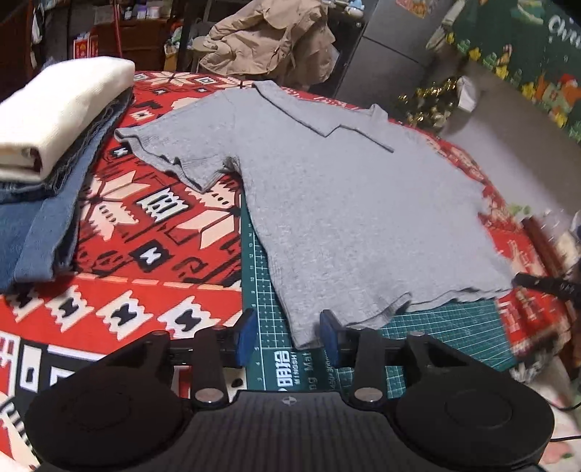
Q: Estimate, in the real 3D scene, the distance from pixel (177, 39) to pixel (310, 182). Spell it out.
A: One thousand six hundred fifty-four millimetres.
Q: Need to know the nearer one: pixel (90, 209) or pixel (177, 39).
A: Pixel (90, 209).
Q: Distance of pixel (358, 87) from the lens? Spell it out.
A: One thousand four hundred twenty-five millimetres.
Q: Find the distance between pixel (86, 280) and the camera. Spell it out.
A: One hundred forty-nine millimetres.
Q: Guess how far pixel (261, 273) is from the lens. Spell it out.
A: One hundred ninety-seven millimetres.
